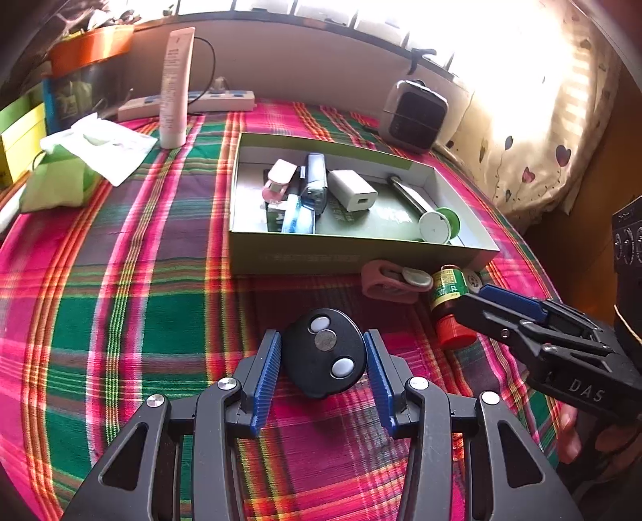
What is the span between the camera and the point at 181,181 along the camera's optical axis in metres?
0.190

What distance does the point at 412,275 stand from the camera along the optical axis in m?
0.157

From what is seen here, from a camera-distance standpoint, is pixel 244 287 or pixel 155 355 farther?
pixel 244 287

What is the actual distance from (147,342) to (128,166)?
186 mm

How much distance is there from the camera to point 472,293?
0.568ft

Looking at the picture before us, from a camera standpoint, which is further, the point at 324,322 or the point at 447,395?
the point at 324,322

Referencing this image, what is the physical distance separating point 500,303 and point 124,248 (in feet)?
0.916

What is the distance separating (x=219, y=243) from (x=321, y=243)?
73 mm

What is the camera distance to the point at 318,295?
0.155 meters

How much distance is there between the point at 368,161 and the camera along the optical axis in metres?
0.258

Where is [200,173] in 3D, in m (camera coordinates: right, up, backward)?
(-0.115, 0.095, -0.203)

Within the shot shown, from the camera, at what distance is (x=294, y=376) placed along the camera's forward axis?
0.109 metres

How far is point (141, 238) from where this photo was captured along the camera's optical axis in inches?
5.65

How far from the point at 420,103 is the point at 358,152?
0.775 ft

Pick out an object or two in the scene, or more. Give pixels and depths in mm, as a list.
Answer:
- black fob [324,353]: 113 mm

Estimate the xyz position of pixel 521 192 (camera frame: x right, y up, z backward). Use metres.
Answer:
(0.551, 0.221, -0.486)

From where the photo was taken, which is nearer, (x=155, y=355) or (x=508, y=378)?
(x=155, y=355)

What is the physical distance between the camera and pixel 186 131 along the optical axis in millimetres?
261
